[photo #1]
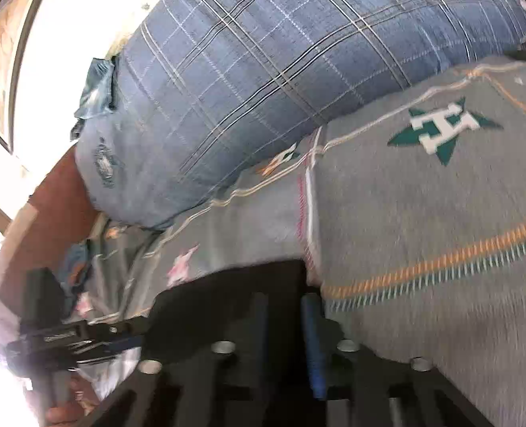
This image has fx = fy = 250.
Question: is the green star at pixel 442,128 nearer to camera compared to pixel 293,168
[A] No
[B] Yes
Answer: [B]

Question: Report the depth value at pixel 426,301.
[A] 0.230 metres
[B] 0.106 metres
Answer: [B]

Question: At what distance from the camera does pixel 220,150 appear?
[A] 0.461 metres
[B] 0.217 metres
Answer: [A]

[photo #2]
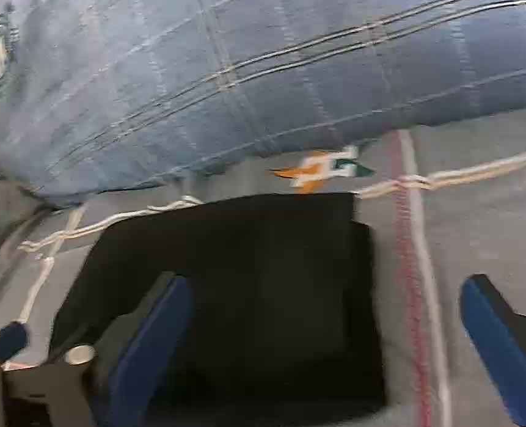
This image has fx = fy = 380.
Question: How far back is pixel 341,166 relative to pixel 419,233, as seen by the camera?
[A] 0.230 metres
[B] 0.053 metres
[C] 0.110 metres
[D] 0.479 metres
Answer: [C]

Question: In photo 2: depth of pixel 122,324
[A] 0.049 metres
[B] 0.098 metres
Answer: [B]

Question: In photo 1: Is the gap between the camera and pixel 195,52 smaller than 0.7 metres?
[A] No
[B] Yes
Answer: [B]

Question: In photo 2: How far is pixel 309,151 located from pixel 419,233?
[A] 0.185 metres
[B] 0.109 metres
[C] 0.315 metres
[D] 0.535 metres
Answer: [A]

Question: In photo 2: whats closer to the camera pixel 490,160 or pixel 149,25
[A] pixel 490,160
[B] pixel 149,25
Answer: [A]

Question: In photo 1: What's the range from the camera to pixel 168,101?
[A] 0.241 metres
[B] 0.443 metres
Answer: [B]

